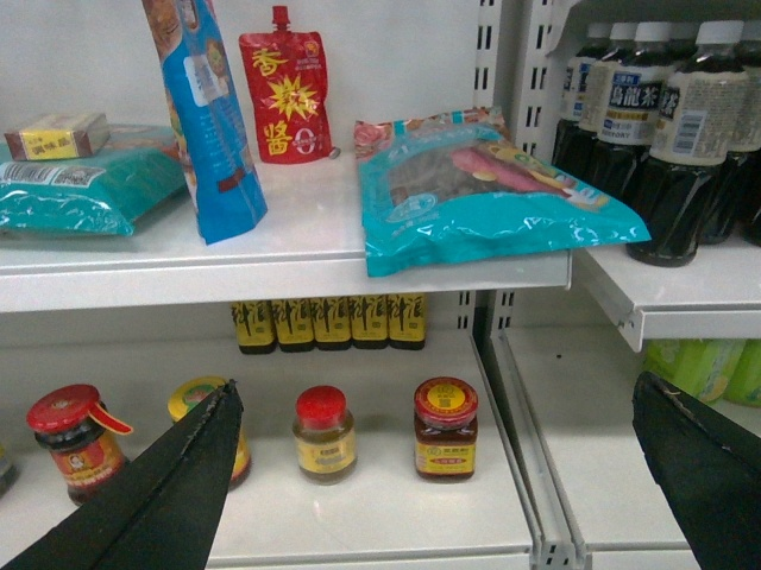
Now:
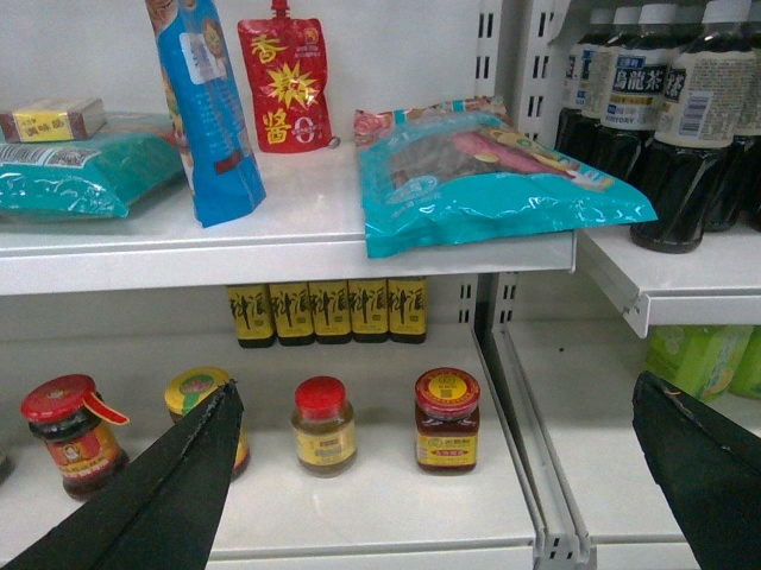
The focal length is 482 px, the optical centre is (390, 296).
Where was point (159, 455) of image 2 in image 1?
on the gripper
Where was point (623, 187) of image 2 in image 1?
[618, 206]
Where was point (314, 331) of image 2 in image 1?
[314, 338]
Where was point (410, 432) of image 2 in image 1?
[410, 440]
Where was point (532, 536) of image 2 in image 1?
[528, 543]
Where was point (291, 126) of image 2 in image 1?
[292, 137]
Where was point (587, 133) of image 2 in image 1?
[584, 145]
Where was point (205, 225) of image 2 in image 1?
[208, 241]
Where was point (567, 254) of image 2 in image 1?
[563, 272]
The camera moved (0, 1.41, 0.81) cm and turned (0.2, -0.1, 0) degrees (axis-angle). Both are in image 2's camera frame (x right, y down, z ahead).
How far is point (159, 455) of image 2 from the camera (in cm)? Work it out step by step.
Match in image 1: it moves with the camera, so can't triangulate
Depth by eye ≈ 7.5 cm
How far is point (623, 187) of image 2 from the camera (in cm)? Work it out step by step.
Match in image 1: (618, 206)
Lens distortion: small
Corrected for the turn = (618, 206) rotated by (-0.2, 0.1, 0) degrees = (619, 208)
Parallax in y = 208 - 187 = 21 px
Pixels from centre = 208 - 296 = -88 px
Depth = (focal length × move down - pixels from centre × move ahead) / parallax = (482 × 1.41 - (-88) × 0.81) / 21 = (679.62 - (-71.28)) / 21 = 750.9 / 21 = 35.8 cm
